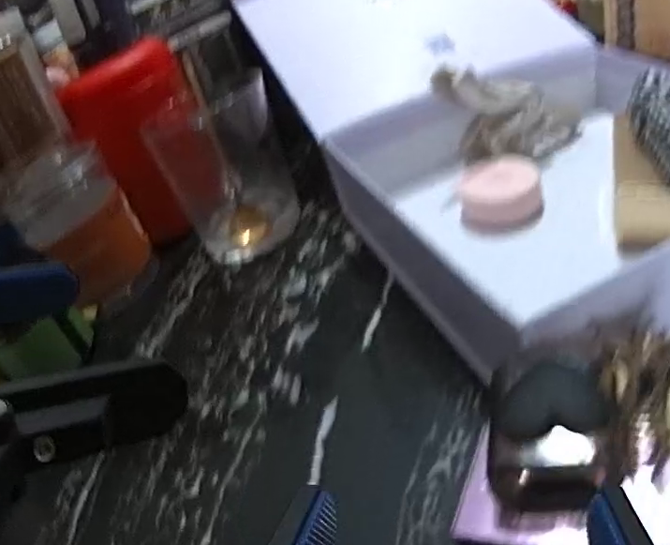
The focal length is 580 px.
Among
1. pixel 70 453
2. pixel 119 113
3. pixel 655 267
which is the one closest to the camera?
pixel 70 453

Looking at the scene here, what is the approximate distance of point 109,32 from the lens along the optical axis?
38.9 centimetres

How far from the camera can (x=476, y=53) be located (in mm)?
388

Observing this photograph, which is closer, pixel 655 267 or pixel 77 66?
pixel 655 267

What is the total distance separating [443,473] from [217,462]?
0.11 m

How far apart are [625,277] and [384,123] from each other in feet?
0.71

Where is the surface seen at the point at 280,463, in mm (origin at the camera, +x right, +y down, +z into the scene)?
(-26, 84, 249)

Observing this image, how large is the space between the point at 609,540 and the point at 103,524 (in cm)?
24.8

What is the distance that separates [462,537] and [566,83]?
1.130 ft

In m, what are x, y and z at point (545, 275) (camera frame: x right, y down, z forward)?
(0.107, 0.000, 0.281)

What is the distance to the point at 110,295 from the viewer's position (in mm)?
396

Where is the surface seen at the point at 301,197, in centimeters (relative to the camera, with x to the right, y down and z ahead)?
(-2.7, -5.8, 44.6)

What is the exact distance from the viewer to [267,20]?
1.466ft

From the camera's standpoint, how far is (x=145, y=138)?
13.63 inches

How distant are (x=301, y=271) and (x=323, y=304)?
0.04m

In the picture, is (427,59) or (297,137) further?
(297,137)

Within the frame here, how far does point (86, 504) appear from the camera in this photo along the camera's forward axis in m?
0.27

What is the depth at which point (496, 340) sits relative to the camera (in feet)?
0.70

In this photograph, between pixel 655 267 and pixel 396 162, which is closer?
pixel 655 267

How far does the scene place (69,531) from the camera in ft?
0.85

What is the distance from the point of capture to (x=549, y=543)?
0.16 meters

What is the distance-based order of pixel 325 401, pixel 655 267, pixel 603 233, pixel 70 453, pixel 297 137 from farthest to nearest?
pixel 297 137 → pixel 603 233 → pixel 325 401 → pixel 655 267 → pixel 70 453

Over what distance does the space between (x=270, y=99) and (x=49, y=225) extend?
257 millimetres
